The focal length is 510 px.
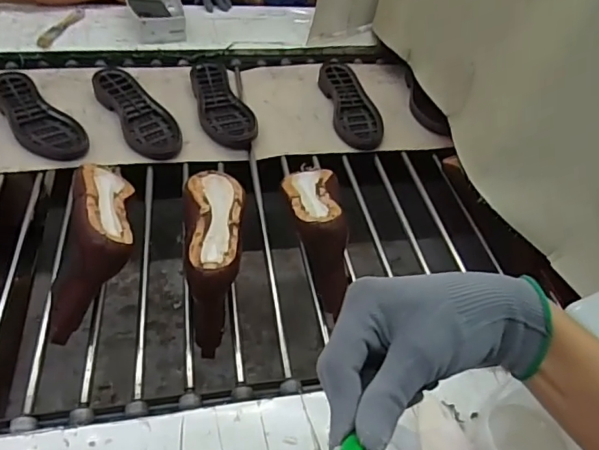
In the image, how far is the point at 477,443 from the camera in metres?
0.495

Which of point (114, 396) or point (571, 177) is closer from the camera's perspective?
point (571, 177)

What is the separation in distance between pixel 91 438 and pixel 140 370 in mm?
108

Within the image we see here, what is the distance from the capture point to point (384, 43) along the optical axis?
1202 millimetres

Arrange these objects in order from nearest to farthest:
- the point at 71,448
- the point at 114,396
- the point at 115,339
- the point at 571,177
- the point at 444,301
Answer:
1. the point at 444,301
2. the point at 71,448
3. the point at 571,177
4. the point at 114,396
5. the point at 115,339

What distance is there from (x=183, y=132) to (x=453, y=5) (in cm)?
54.8

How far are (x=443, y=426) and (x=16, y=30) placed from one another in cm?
120.3

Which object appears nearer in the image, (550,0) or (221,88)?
(550,0)

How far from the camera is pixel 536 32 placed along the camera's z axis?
0.712m

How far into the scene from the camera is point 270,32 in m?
1.203

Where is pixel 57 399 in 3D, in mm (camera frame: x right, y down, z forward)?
(-342, 247, 724)

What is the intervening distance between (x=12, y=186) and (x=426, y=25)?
32.06 inches

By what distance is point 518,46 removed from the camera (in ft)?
2.451

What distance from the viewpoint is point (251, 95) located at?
1080 mm

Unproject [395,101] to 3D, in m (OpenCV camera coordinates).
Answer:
(0.206, -0.264, 1.095)

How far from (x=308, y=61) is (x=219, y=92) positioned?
277 mm

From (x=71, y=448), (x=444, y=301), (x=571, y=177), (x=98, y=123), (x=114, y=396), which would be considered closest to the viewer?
(x=444, y=301)

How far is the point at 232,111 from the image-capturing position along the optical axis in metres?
0.994

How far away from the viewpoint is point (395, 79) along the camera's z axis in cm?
116.4

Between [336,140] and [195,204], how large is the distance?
1.142ft

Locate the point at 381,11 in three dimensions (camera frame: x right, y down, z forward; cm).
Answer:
(19.8, -51.5, 123.7)

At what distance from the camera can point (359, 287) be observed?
0.287m

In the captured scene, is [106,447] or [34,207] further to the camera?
[34,207]
